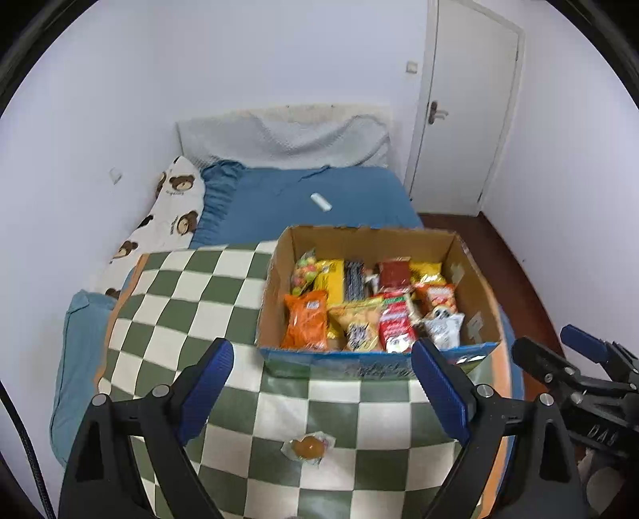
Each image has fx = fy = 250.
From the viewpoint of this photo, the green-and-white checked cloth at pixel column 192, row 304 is 44 cm away.
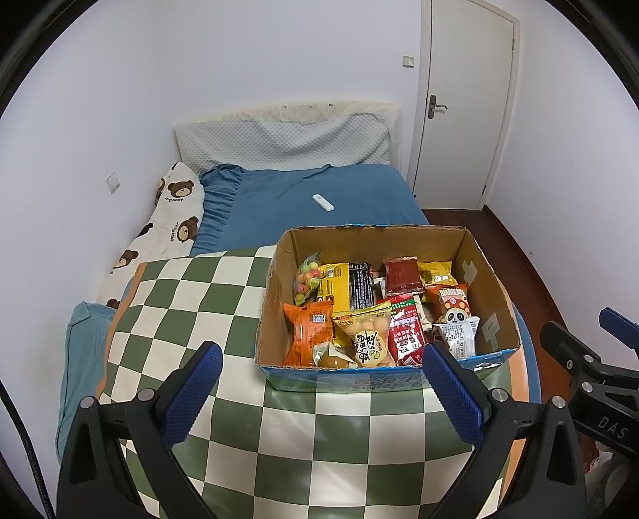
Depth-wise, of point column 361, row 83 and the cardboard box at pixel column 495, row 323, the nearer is the cardboard box at pixel column 495, row 323.
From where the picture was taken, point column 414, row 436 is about 26 cm away.
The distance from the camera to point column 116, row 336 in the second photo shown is 38 cm.
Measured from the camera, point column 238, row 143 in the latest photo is 139 cm away.
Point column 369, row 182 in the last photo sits 139 cm from the camera.
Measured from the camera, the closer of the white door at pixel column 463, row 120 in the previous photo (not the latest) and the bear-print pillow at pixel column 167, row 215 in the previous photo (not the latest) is the bear-print pillow.
